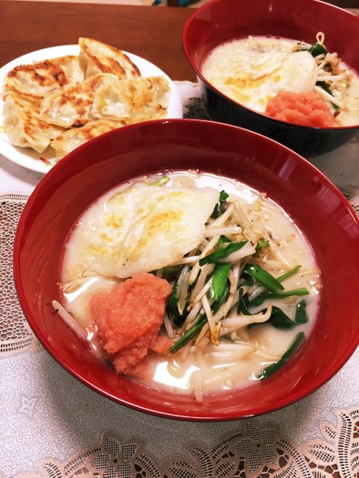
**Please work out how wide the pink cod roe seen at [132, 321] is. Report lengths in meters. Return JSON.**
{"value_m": 0.040}

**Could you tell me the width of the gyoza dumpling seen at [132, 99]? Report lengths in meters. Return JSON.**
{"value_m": 0.038}

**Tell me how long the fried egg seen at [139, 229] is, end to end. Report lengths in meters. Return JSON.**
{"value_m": 0.106}

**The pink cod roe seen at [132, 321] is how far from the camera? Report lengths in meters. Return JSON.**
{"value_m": 0.372}

